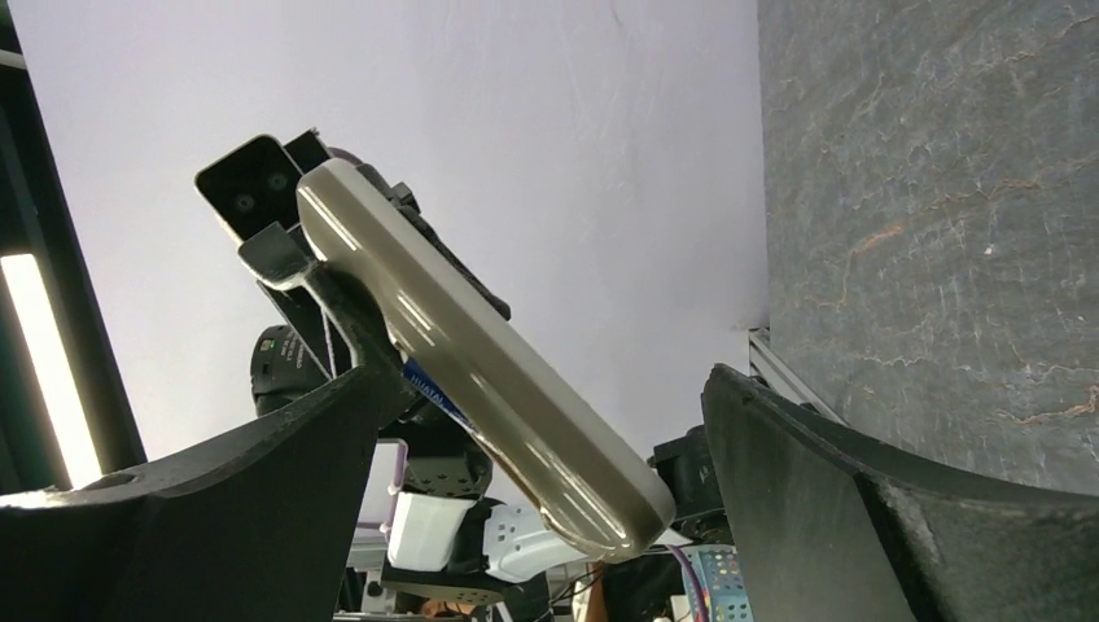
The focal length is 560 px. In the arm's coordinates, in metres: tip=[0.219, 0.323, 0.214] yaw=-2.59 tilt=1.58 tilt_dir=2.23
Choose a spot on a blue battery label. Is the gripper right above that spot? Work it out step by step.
Blue battery label: at (427, 384)
Spot straight below the gripper: right of the image
Offset right in the image ≈ -0.009 m
Offset up in the image ≈ 0.006 m
Image right, in the arm's axes = (cos(yaw), sin(yaw)) = (cos(-2.59), sin(-2.59)) = (-0.852, -0.524)
Image up, in the arm's axes = (-sin(yaw), cos(yaw)) = (0.524, -0.852)
Move = offset right · image right + offset up · image up = -0.009 · (-0.852, -0.524) + 0.006 · (0.524, -0.852) = (0.011, 0.000) m
Goal = tip + move = (0.219, 0.323) + (0.011, 0.000) = (0.230, 0.323) m
Distance to move = √(0.011² + 0.000²) = 0.011 m
Lined up (within 0.02 m)? 0.011 < 0.02, so yes
